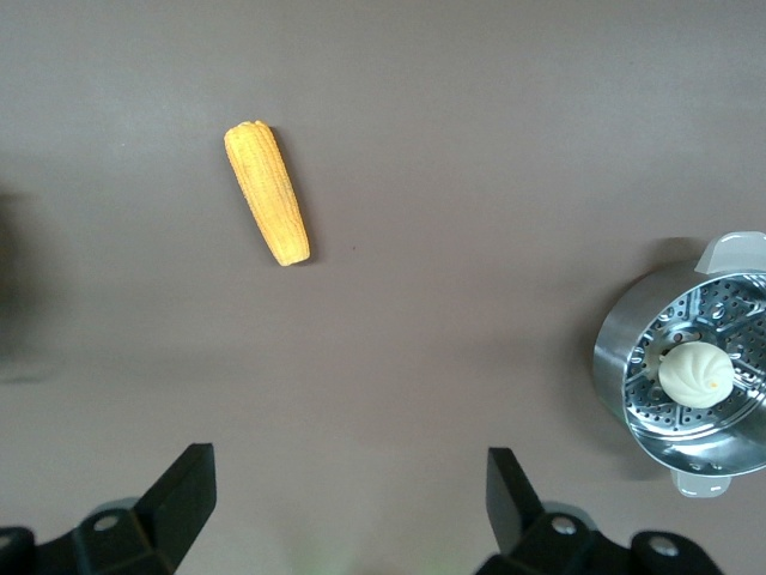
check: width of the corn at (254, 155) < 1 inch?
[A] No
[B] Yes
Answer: [A]
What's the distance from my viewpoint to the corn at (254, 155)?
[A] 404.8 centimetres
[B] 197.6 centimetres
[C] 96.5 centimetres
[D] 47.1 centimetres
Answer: [D]
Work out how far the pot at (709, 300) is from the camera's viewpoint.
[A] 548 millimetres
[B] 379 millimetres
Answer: [A]
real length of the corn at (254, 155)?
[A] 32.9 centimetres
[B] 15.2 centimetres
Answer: [B]
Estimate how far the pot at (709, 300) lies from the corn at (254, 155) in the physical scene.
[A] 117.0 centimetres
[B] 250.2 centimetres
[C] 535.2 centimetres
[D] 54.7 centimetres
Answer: [D]
